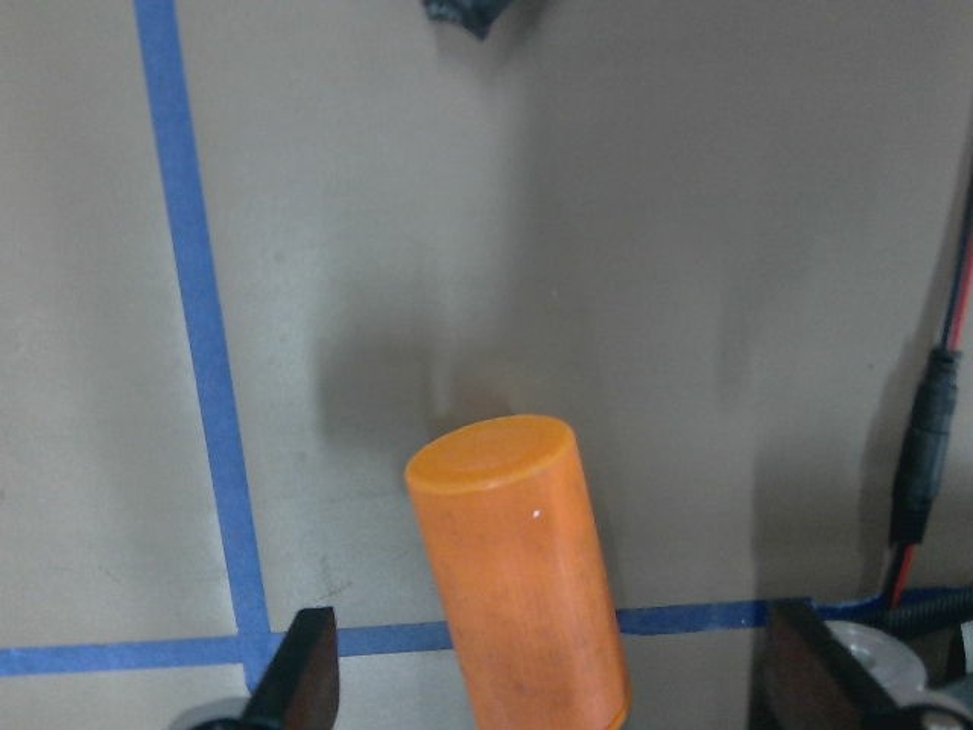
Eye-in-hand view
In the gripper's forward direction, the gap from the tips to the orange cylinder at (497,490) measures 0.4 in.
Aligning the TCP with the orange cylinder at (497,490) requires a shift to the left.
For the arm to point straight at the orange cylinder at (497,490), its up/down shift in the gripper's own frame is 1.1 in up.
